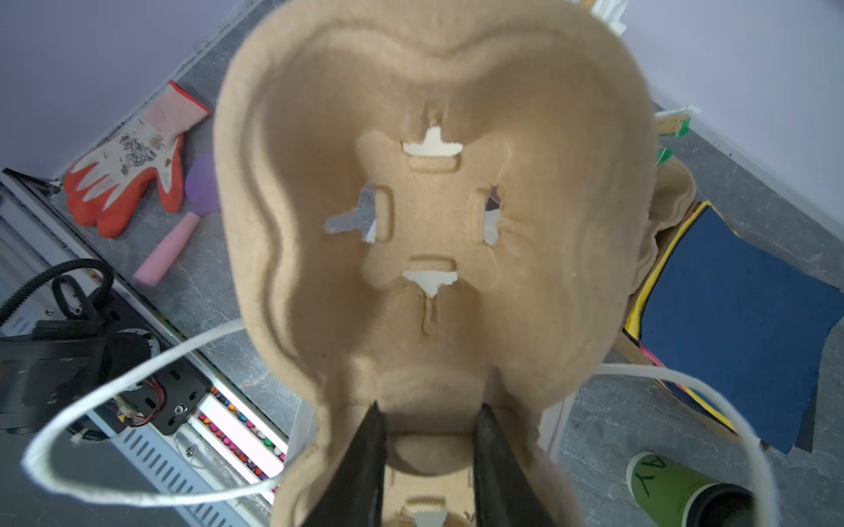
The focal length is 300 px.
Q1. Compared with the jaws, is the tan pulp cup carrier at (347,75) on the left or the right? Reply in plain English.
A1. To center on the tan pulp cup carrier at (347,75), the arm must translate left.

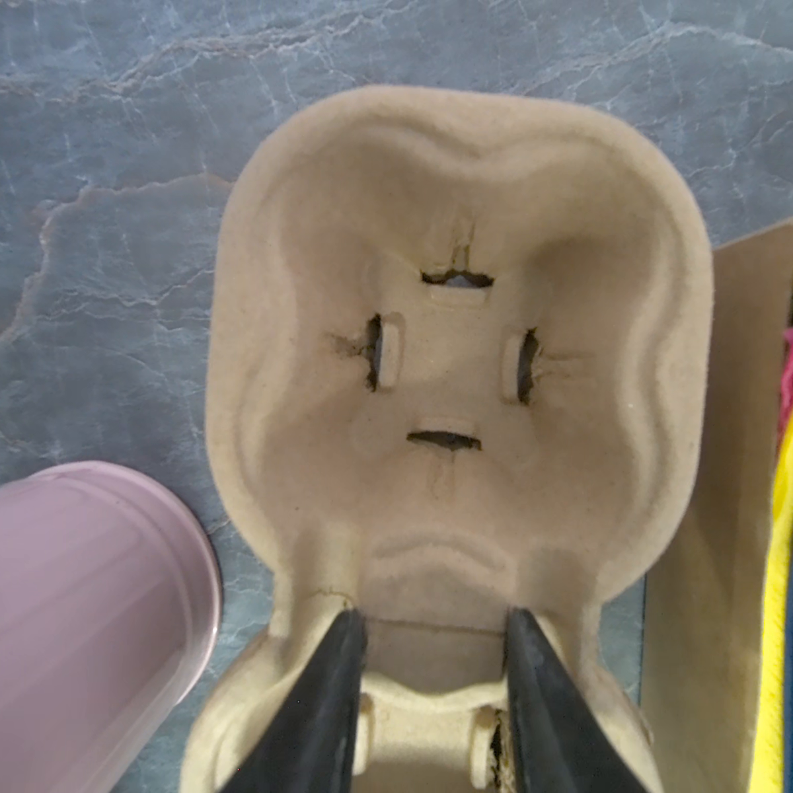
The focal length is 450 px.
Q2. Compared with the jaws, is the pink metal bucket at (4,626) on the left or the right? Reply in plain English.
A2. To center on the pink metal bucket at (4,626), the arm must translate left.

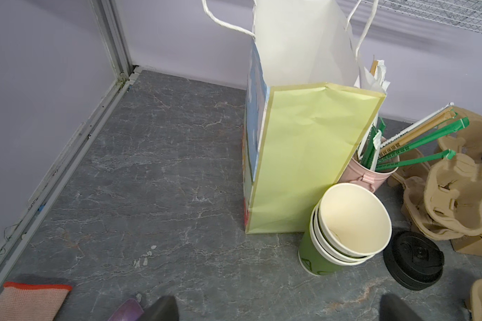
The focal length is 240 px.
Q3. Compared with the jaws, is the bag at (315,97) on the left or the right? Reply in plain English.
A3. To center on the bag at (315,97), the arm must translate right.

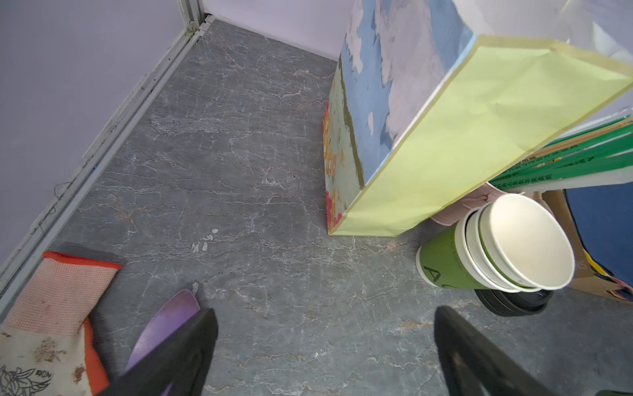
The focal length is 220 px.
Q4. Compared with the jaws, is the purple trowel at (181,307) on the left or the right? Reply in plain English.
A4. To center on the purple trowel at (181,307), the arm must translate left.

